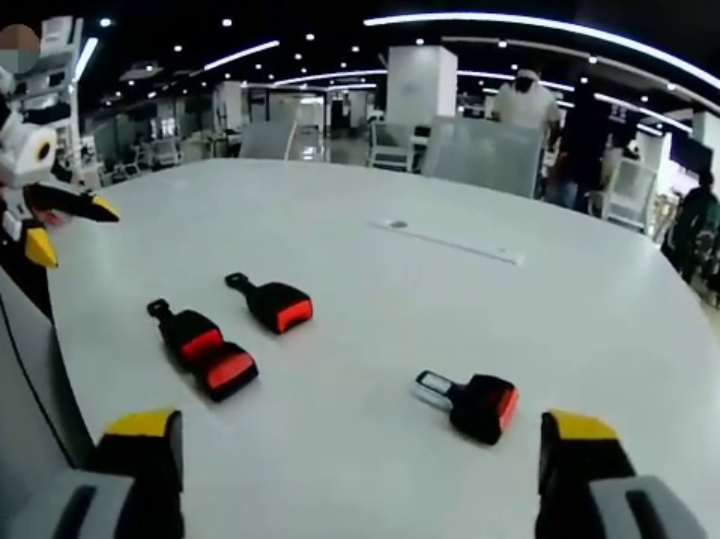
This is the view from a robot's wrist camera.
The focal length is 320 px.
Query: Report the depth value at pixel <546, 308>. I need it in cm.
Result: 38.5
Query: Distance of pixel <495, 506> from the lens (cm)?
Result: 15.7
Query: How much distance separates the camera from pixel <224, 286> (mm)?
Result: 408
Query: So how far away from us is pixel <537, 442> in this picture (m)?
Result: 0.203
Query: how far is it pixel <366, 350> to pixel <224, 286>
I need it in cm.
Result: 22.5
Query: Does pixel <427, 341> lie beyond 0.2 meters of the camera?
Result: Yes.
